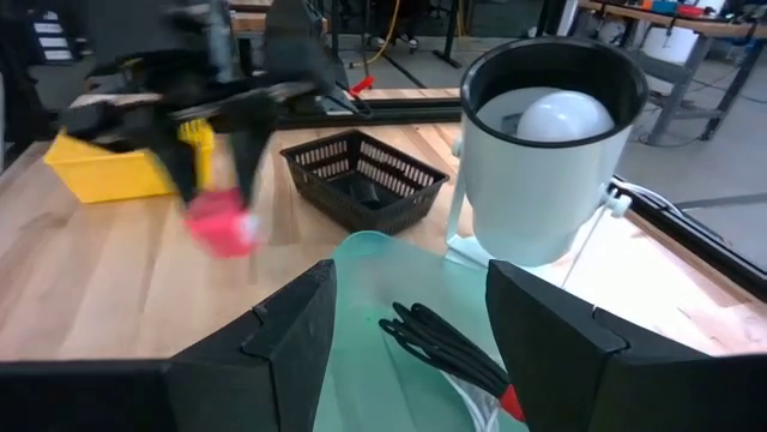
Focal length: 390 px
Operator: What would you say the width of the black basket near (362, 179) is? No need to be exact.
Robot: Something like 0.17 metres.
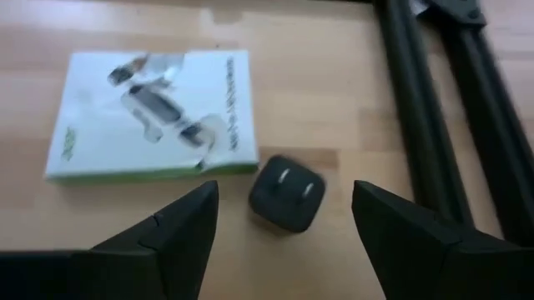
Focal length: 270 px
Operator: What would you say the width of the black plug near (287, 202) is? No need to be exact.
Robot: Something like 0.04 metres.
